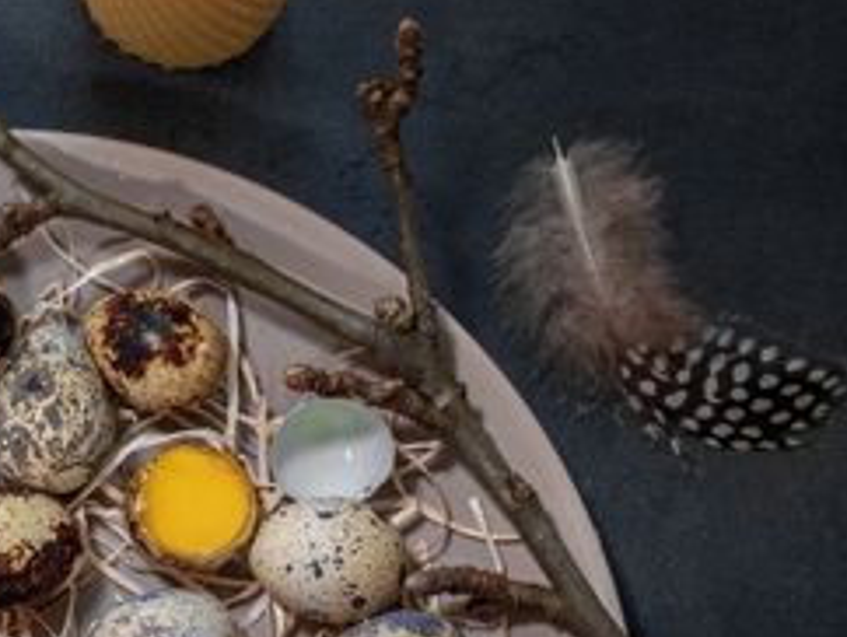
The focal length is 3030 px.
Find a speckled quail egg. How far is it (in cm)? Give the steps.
Pixel: (50, 411)
Edge pixels: (47, 491), (54, 316)
Size in pixels = √((54 − 47)² + (491 − 316)²) = 175 px
Real size ≈ 3.2 cm
Depth = focal length × real size ÷ size in pixels = 3030 × 3.2 ÷ 175 = 55.4 cm
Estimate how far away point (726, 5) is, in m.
0.648
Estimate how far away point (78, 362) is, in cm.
56.1
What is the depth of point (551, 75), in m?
0.642
